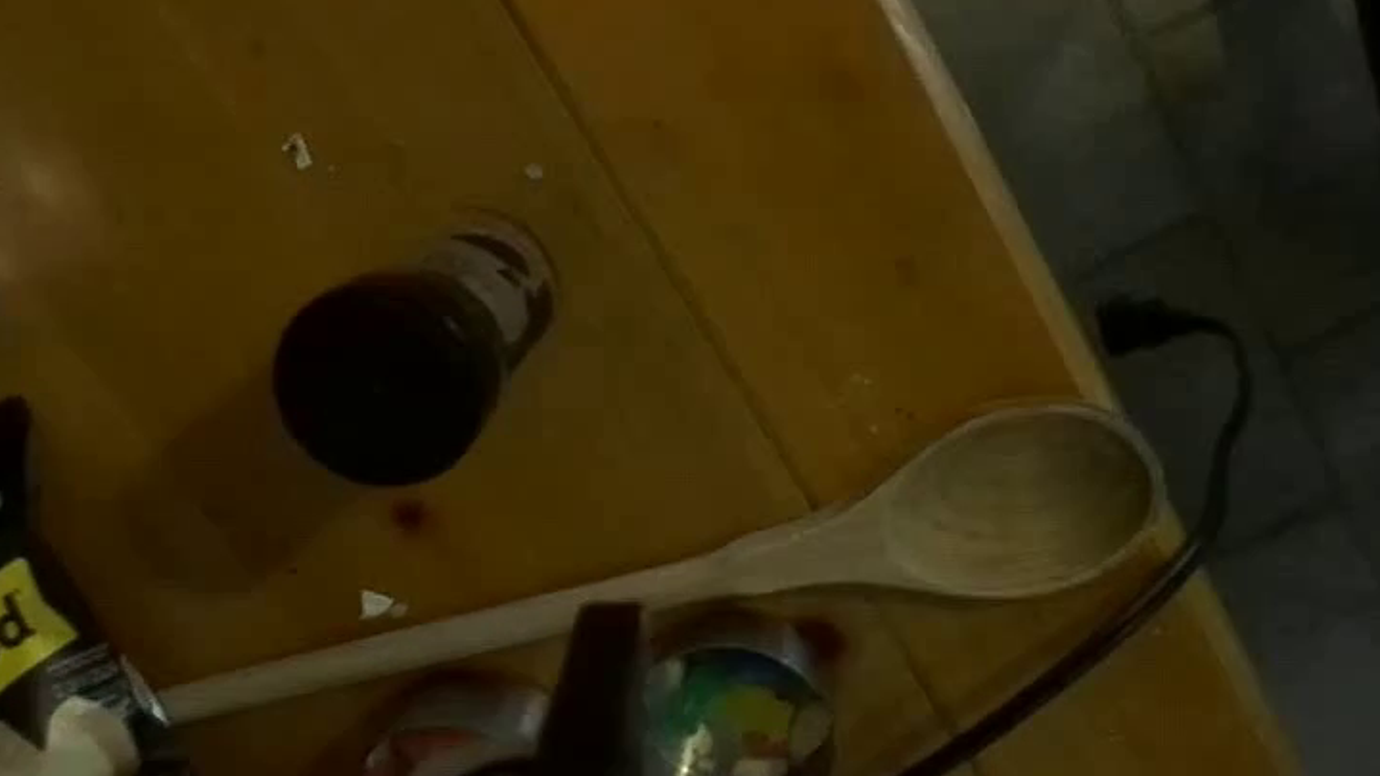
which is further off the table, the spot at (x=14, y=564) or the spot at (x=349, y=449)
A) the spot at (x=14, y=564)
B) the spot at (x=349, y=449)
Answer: B) the spot at (x=349, y=449)
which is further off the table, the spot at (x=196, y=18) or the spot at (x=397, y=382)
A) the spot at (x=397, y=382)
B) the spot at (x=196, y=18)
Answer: A) the spot at (x=397, y=382)
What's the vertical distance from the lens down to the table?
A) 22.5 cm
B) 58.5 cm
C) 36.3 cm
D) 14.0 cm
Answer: C) 36.3 cm
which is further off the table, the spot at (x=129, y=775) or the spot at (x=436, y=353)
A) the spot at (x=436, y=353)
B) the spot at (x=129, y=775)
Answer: A) the spot at (x=436, y=353)
